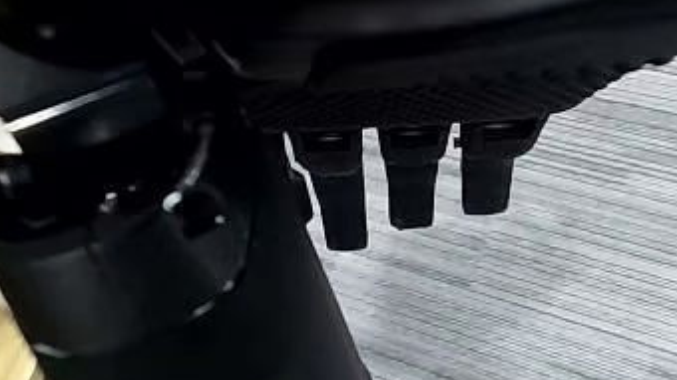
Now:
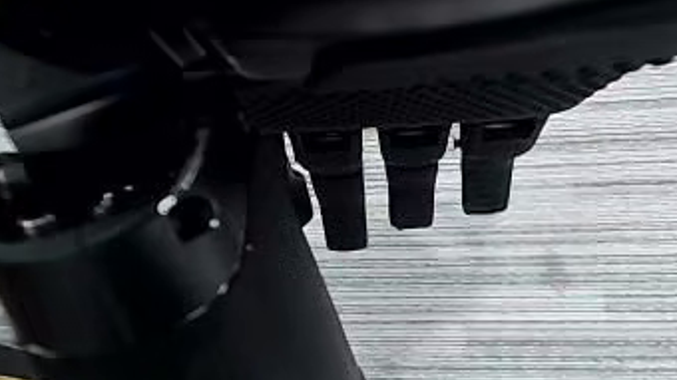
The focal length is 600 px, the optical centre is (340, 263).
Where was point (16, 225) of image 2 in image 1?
on the gripper
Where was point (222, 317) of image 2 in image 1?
on the gripper
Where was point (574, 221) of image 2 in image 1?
out of view
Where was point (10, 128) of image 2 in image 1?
on the gripper
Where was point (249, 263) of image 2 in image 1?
on the gripper
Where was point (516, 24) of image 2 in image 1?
on the gripper
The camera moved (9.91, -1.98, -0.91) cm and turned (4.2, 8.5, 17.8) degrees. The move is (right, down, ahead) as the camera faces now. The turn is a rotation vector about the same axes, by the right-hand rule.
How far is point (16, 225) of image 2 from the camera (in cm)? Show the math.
Match in image 1: it moves with the camera, so can't triangulate
Depth by eye ≈ 6.6 cm
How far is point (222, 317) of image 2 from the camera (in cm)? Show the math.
Match in image 1: it moves with the camera, so can't triangulate
Depth by eye ≈ 7.0 cm
